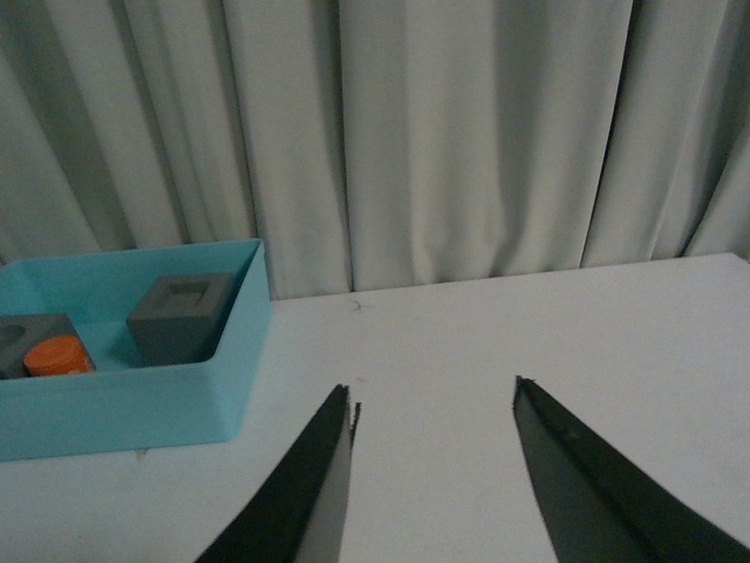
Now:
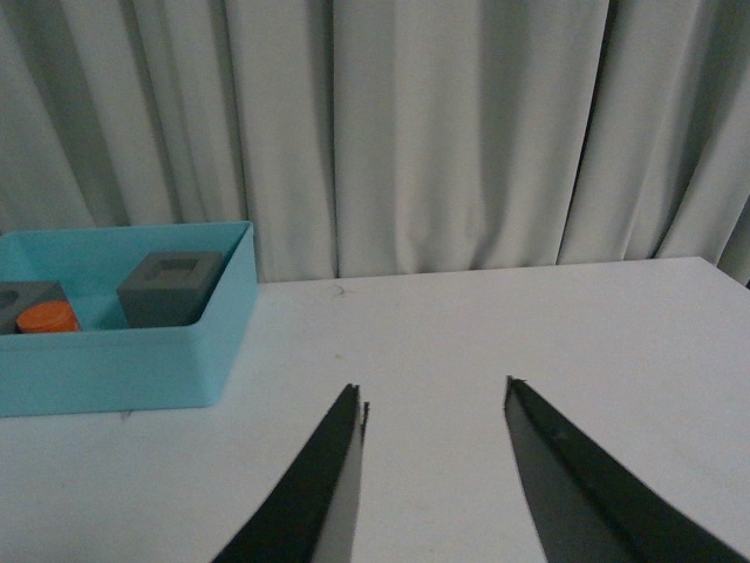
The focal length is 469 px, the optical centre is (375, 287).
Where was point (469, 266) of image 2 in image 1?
[489, 274]
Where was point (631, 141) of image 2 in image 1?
[658, 137]
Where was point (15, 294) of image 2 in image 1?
[21, 329]
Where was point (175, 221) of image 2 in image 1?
[182, 240]
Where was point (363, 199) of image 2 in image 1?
[377, 211]
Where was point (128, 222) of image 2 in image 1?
[133, 241]
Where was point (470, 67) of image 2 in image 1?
[486, 67]
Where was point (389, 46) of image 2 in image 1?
[401, 50]
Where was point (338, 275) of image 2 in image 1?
[353, 288]
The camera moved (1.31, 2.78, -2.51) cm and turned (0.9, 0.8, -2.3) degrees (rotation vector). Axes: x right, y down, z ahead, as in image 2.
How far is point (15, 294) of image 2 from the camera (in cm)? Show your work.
Same point in image 1: (21, 329)
Lens distortion: small
Without the rotation = (21, 329) rotated by (-0.9, -0.8, 2.3) degrees = (9, 322)
Disparity in y = 322 - 294 = 28 px
Pixels from centre = 322 - 287 = 35 px
Depth = (focal length * move down - pixels from centre * move ahead) / disparity = (469 * 2.78 - 35 * (-2.51)) / 28 = (1303.82 - (-87.85)) / 28 = 1391.67 / 28 = 49.7 cm
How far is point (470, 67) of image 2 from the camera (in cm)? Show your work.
Same point in image 1: (486, 67)
Lens distortion: small
Without the rotation = (486, 67) rotated by (-0.9, -0.8, 2.3) degrees = (487, 81)
Disparity in x = 487 - 470 = 17 px
Pixels from centre = 487 - 375 = 112 px
Depth = (focal length * move right - pixels from centre * move ahead) / disparity = (469 * 1.31 - 112 * (-2.51)) / 17 = (614.39 - (-281.12)) / 17 = 895.51 / 17 = 52.7 cm
